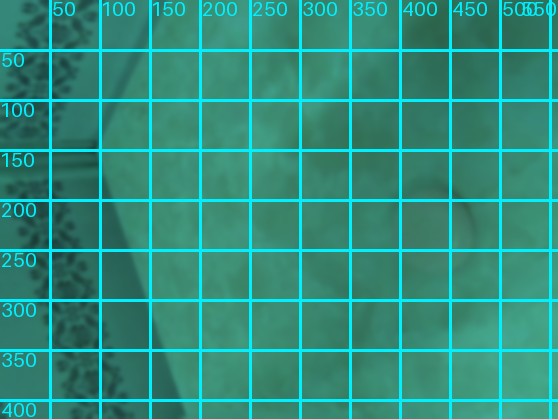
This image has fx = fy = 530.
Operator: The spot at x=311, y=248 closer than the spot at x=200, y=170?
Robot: Yep
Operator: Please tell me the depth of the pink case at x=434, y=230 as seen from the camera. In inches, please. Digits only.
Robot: 11.3
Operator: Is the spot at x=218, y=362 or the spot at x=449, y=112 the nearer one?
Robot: spot at x=449, y=112
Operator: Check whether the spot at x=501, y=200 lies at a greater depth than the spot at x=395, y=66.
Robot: Nope
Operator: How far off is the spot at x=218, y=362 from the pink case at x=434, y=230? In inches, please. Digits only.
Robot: 12.7
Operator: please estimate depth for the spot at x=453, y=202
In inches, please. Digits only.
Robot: 11.2
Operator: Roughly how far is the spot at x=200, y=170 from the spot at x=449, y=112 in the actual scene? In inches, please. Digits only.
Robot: 10.9
